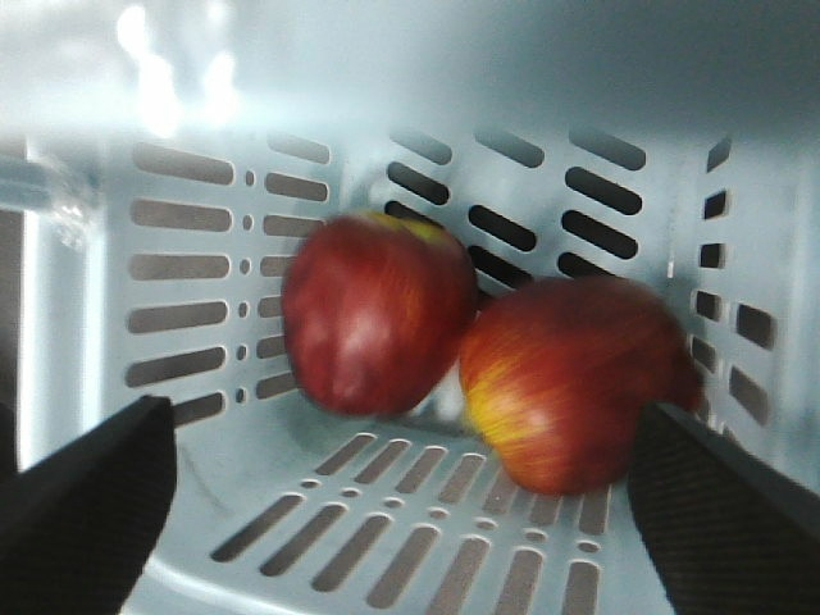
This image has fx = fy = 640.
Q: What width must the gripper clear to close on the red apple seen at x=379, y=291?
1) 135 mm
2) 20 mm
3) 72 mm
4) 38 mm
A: 3) 72 mm
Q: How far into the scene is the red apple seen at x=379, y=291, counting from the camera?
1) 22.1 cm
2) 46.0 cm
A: 1) 22.1 cm
